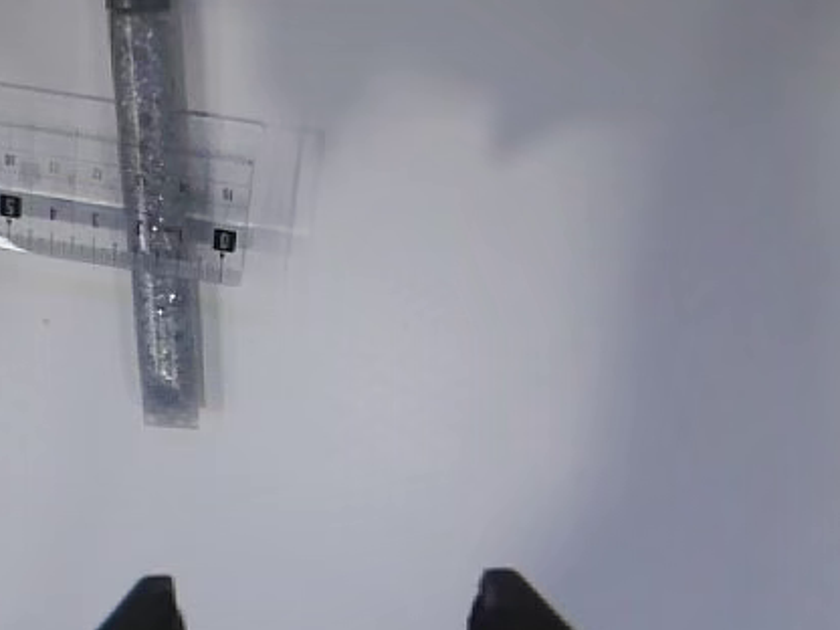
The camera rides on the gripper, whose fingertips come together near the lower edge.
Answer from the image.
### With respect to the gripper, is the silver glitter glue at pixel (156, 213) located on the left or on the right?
Easy: left.

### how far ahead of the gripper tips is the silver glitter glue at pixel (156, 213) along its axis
Around 12.5cm to go.

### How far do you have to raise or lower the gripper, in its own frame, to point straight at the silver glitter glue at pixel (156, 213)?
Just 1.7cm up.

